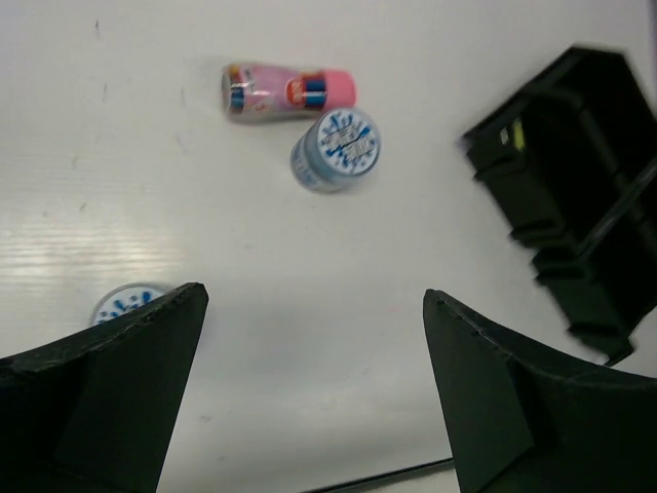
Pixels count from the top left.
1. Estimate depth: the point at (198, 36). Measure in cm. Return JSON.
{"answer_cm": 38.0}
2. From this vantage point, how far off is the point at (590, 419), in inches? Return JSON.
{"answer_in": 2.2}
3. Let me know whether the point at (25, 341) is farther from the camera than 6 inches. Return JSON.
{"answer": true}
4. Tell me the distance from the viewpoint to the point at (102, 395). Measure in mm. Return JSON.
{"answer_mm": 84}
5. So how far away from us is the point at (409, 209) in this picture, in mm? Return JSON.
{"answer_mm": 455}
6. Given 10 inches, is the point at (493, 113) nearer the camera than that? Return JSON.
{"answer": false}
